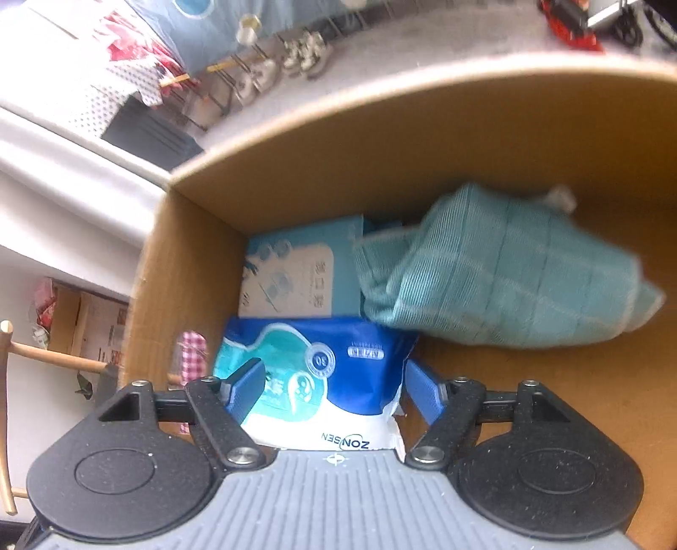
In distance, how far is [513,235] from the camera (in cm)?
14.8

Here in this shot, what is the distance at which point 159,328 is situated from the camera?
18.3cm

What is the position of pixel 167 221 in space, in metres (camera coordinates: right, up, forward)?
(-0.115, 0.044, 0.190)

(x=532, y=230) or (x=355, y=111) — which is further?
(x=532, y=230)

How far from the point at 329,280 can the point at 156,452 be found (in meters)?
0.16

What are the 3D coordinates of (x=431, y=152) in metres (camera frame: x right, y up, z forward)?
(0.046, 0.066, 0.140)

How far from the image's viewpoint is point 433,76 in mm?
103

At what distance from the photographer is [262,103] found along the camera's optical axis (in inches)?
48.41

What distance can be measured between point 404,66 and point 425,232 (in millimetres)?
1070

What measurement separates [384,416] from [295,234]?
0.14 meters

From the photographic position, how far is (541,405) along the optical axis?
0.08 metres

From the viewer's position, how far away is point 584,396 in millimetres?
125

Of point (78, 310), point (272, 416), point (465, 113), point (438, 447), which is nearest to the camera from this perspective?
point (438, 447)

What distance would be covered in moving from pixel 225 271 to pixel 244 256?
0.93 inches

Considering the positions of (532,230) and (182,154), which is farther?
(182,154)

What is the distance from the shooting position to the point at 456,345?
17.3 centimetres

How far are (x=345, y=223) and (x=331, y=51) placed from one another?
1.32 m

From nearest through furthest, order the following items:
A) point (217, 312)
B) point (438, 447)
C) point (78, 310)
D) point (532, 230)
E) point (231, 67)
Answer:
point (438, 447), point (532, 230), point (217, 312), point (78, 310), point (231, 67)

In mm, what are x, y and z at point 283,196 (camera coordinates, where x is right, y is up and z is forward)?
(-35, 58, 195)

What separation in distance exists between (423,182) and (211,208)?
0.15 metres

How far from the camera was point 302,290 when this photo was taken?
21.3 centimetres

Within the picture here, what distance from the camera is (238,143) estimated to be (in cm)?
15.3

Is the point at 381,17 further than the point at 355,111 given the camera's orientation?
Yes
